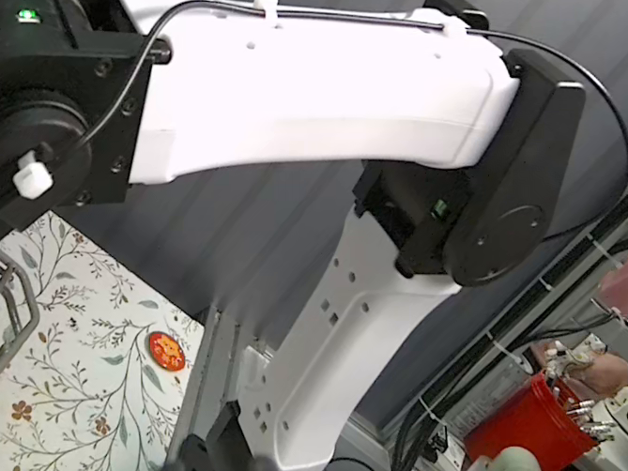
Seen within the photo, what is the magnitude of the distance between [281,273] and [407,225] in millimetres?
454

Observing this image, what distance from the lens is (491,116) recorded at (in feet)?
1.016

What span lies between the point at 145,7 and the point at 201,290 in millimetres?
634

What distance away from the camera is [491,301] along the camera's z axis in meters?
0.828

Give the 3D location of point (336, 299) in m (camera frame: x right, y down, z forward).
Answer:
(0.011, 0.035, 0.414)

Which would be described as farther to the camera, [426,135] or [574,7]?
[574,7]

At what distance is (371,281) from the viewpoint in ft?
1.285

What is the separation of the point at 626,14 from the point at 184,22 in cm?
61.1

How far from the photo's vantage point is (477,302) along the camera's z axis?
82.9 centimetres

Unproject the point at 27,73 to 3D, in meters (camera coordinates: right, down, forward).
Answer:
(-0.086, -0.045, 0.174)

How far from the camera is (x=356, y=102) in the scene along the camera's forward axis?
10.48 inches

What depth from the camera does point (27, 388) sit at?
0.545m

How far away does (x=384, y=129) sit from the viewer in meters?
0.285

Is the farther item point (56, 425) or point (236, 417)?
point (56, 425)

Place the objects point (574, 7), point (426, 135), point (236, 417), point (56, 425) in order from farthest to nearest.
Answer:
point (574, 7) → point (56, 425) → point (236, 417) → point (426, 135)

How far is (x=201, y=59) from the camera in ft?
0.688

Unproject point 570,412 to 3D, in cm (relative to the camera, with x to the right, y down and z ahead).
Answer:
(34.5, 22.0, 99.5)

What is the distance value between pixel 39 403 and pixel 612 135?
638 mm

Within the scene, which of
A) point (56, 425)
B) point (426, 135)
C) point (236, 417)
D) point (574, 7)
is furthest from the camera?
point (574, 7)

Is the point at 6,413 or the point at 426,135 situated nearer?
the point at 426,135

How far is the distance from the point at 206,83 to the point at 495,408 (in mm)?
845

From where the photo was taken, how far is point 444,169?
13.43 inches

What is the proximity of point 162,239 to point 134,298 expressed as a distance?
9.1cm
